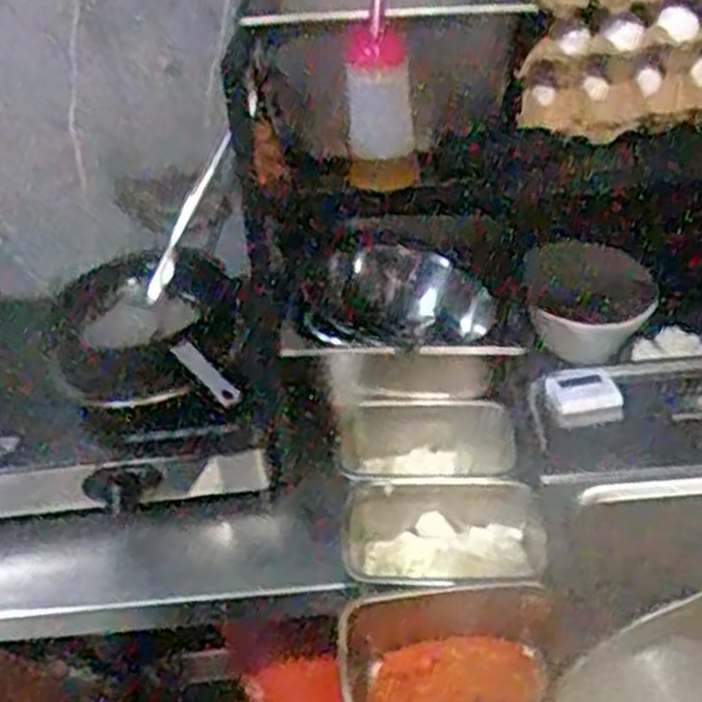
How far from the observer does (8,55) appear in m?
1.165

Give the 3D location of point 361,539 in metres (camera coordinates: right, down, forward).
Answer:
(0.010, 0.188, 0.908)

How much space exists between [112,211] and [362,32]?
0.569 meters

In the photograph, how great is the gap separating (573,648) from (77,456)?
1.820 feet

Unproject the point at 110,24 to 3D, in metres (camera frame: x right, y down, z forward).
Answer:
(-0.296, -0.402, 1.135)

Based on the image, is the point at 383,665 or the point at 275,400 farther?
the point at 275,400

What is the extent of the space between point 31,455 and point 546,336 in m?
0.621

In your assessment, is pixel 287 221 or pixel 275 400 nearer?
pixel 275 400

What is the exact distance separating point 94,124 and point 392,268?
0.429 meters

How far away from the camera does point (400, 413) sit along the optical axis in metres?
0.998

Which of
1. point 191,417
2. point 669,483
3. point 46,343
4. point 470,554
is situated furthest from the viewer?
point 46,343

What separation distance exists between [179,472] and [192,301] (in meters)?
0.230

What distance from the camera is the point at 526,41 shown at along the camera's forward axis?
2.702 ft

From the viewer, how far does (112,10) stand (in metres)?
1.124

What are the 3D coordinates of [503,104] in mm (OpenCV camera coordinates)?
(156, -251, 936)

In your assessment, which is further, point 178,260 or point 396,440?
point 178,260

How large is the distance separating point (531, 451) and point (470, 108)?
372 millimetres

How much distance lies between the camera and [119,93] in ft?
3.845

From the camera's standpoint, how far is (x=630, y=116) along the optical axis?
87.8 cm

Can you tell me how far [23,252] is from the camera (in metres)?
1.266

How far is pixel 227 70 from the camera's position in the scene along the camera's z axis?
1111 millimetres

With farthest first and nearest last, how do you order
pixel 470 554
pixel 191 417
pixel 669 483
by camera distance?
pixel 191 417 > pixel 470 554 > pixel 669 483

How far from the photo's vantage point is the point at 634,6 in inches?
32.98
